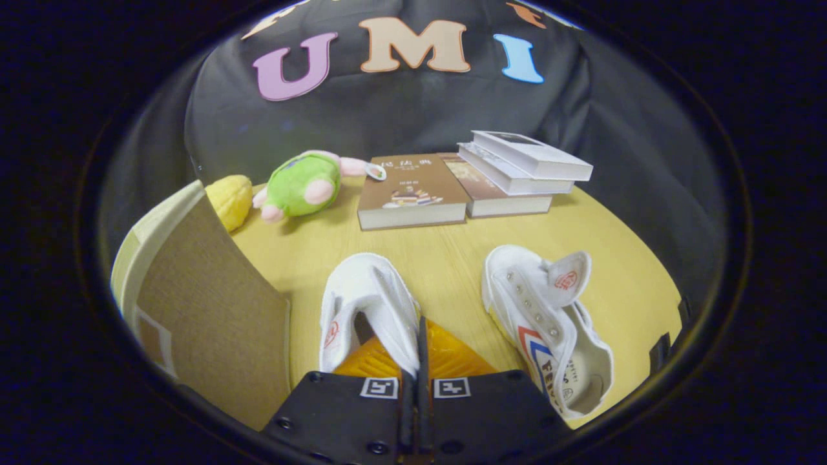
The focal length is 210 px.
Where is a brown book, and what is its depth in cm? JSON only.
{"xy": [420, 197], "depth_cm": 32.6}
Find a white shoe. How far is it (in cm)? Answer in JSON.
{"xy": [532, 286], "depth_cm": 14.7}
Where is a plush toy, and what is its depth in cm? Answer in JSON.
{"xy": [300, 191], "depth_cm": 28.6}
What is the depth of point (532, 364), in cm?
12.5
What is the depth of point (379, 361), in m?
0.087
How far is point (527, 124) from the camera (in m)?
0.613
